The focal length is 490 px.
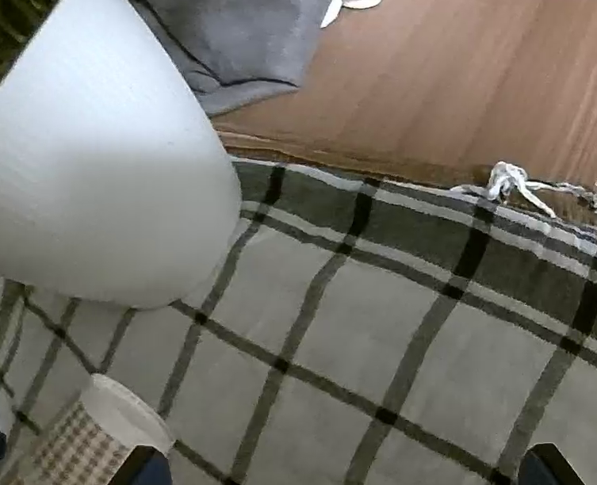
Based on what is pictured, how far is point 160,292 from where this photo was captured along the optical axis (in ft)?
0.811

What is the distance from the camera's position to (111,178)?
179 mm

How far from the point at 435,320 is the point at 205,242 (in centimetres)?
12.0

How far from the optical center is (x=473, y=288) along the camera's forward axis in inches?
7.59

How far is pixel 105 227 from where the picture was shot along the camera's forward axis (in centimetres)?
19.0

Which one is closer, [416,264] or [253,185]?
[416,264]

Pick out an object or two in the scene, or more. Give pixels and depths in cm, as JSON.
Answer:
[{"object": "cloth", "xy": [416, 408], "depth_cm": 18.2}]

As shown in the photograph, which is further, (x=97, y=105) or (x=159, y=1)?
(x=159, y=1)

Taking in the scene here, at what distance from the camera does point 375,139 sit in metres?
0.257

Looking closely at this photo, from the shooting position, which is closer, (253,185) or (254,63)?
(253,185)

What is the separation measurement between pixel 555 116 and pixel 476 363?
0.136 m

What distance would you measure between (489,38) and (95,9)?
217 millimetres

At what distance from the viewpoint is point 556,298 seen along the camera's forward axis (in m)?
0.176

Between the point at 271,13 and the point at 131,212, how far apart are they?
0.502 ft

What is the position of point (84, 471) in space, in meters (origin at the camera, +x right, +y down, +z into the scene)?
(-0.095, 0.094, 0.178)

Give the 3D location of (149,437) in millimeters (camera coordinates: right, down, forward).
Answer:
(-69, 85, 199)

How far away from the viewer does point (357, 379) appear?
0.197m

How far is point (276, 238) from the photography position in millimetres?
245
